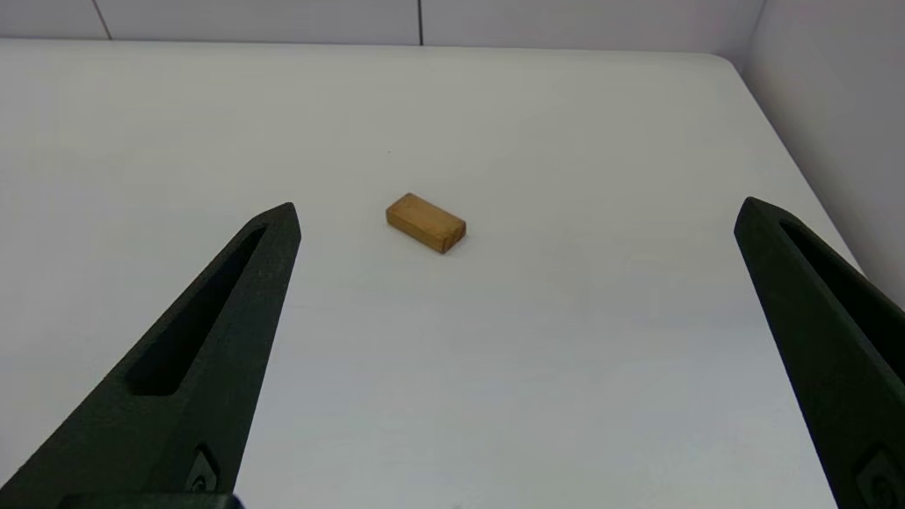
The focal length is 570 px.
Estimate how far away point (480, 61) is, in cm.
67.8
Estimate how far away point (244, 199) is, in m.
0.480
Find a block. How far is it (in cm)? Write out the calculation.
Position in the image: (424, 222)
Opposite edges: (392, 205), (459, 240)
Size in pixels = sqrt((459 - 392)^2 + (240 - 205)^2) = 76 px
Actual size ≈ 6.0 cm
Depth = focal length * actual size / size in pixels = 570 * 6.0 / 76 = 45.0 cm
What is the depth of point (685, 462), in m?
0.309
